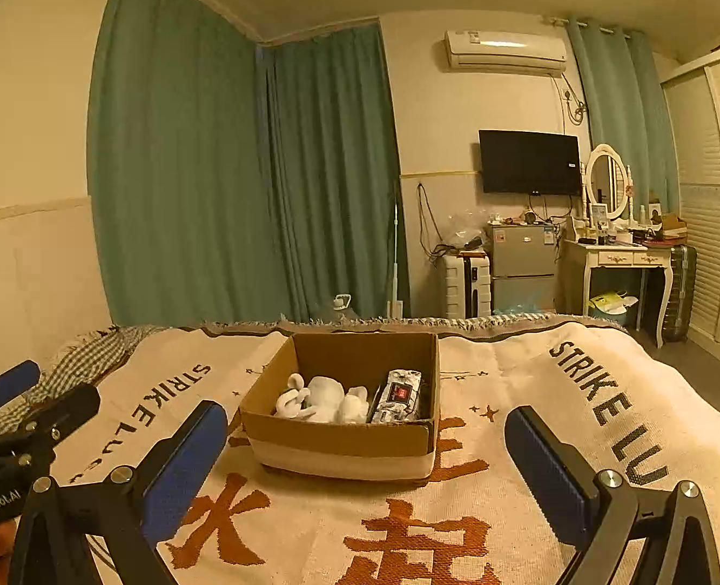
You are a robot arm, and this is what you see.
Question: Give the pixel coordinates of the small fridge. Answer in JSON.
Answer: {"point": [523, 264]}

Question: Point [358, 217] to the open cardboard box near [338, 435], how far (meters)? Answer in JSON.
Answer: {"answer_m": 2.04}

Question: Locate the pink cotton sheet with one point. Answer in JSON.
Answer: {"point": null}

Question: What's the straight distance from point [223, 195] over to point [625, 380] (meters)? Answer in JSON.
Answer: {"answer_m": 1.85}

